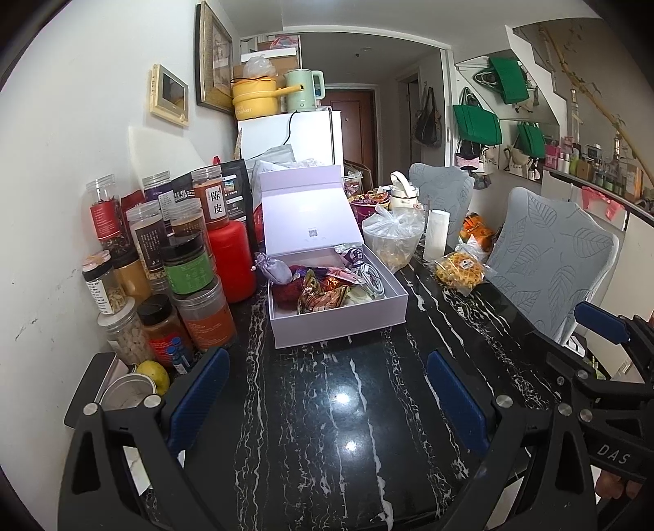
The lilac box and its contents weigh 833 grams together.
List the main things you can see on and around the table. Spice jars, lilac box, wrapped sweets, plastic bags, grey chairs, robot grippers
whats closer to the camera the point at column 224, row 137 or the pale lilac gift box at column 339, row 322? Of the point at column 224, row 137 and the pale lilac gift box at column 339, row 322, the camera is closer to the pale lilac gift box at column 339, row 322.
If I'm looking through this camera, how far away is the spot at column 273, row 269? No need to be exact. The z-distance from the camera to the spot at column 273, row 269 is 436 millimeters.
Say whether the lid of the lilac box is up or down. Up, the box is open
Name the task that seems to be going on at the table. Packing or unpacking a box of sweets
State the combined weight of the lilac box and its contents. The lilac box and its contents weigh 833 grams together.
